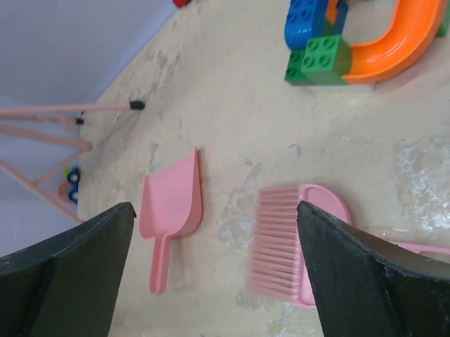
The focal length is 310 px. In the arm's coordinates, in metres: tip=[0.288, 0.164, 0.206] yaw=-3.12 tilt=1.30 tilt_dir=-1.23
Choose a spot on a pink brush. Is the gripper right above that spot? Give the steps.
Pink brush: pixel (277, 274)
Spot straight below the gripper: (373, 250)
Gap right in the picture ≈ -0.105 m
Gap up in the picture ≈ -0.017 m
Picture right, in the arm's axes = (cos(yaw), sin(yaw)) = (cos(-3.12), sin(-3.12)) = (-1.000, -0.022)
Picture up, in the arm's axes = (-sin(yaw), cos(yaw)) = (0.022, -1.000)
Move = gap right * picture right + gap up * picture up = -0.105 * (-1.000, -0.022) + (-0.017) * (0.022, -1.000) = (0.105, 0.019) m
Target = tip + move = (0.288, 0.164) + (0.105, 0.019) = (0.393, 0.183) m
Distance to move = sqrt(0.105^2 + 0.019^2) = 0.107 m
Lined up (within 0.02 m)? 0.107 >= 0.02, so no
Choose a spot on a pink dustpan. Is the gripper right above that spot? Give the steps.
Pink dustpan: pixel (171, 193)
Spot straight below the gripper: (373, 250)
Gap right in the picture ≈ -0.293 m
Gap up in the picture ≈ 0.111 m
Picture right, in the arm's axes = (cos(yaw), sin(yaw)) = (cos(-3.12), sin(-3.12)) = (-1.000, -0.022)
Picture up, in the arm's axes = (-sin(yaw), cos(yaw)) = (0.022, -1.000)
Move = gap right * picture right + gap up * picture up = -0.293 * (-1.000, -0.022) + 0.111 * (0.022, -1.000) = (0.295, -0.105) m
Target = tip + move = (0.288, 0.164) + (0.295, -0.105) = (0.583, 0.059) m
Distance to move = sqrt(0.295^2 + (-0.105)^2) = 0.313 m
Lined up (within 0.02 m)? 0.313 >= 0.02, so no
